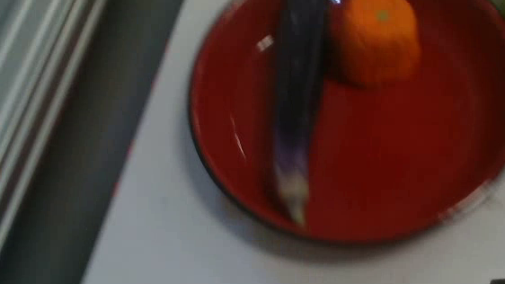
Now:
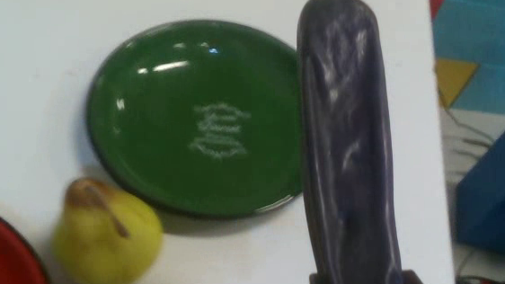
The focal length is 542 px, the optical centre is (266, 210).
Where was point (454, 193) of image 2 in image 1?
out of view
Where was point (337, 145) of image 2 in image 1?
out of view
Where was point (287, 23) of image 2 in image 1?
out of view
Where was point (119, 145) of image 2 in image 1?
out of view
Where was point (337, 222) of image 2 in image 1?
out of view
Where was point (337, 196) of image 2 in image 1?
out of view
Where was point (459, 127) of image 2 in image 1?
out of view
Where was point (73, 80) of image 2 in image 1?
out of view
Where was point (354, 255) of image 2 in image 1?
out of view
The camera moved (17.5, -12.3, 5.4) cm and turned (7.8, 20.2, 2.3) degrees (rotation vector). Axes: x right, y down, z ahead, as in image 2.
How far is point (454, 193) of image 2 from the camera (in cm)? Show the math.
Same point in image 1: out of view, so can't triangulate
Estimated depth: about 119.5 cm
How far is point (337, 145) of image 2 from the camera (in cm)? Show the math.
Same point in image 1: out of view, so can't triangulate
Estimated depth: about 17.7 cm
